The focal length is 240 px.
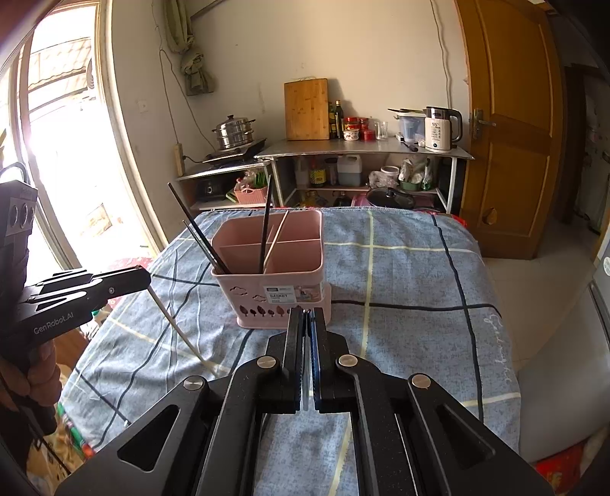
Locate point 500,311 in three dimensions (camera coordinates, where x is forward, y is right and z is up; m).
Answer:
(0.273, 0.321, -0.091)

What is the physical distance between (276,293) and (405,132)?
1.313 m

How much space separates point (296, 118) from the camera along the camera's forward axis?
1.406 metres

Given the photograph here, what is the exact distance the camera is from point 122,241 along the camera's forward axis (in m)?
2.383

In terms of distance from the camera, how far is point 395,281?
0.374m

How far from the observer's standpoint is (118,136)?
3.132 ft

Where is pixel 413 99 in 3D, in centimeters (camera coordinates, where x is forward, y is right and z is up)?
(114.7, 71.7, 102.0)

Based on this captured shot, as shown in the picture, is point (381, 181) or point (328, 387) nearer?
point (328, 387)

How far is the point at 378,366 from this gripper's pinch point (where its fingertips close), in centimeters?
19.2

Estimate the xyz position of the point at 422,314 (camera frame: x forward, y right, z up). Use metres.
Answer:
(0.313, 0.178, -0.087)

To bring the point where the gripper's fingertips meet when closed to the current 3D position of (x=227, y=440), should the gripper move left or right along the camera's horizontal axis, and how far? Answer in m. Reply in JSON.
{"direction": "left", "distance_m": 0.020}

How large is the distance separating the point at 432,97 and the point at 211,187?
1656 millimetres

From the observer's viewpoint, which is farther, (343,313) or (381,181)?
(381,181)

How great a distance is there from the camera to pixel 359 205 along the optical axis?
4.699 ft

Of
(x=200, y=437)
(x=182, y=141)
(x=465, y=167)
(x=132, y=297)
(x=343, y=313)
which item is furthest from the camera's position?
(x=182, y=141)

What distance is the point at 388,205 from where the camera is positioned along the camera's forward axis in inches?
48.84

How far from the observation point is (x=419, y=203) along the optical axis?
51.55 inches

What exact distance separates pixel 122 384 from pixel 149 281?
277mm

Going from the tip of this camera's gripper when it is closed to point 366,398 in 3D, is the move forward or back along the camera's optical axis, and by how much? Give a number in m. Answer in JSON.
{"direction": "back", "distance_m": 0.070}

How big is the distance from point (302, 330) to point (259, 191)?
1353mm

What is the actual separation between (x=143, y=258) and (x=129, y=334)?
198.9 centimetres

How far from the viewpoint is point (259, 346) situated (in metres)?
0.314

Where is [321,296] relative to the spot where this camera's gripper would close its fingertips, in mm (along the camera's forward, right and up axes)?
(170, 22, -15)

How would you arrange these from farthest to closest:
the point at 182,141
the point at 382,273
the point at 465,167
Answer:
the point at 182,141
the point at 465,167
the point at 382,273

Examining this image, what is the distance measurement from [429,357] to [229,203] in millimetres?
1495

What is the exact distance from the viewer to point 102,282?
0.411 ft
